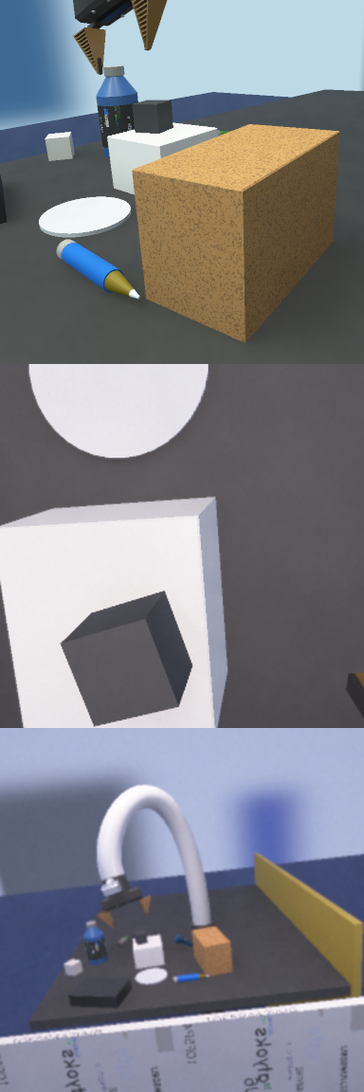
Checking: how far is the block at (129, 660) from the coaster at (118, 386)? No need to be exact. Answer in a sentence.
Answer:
I'd say 14 centimetres.
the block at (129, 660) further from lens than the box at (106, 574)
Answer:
No
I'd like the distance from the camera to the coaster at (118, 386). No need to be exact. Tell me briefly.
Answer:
Close to 24 centimetres.
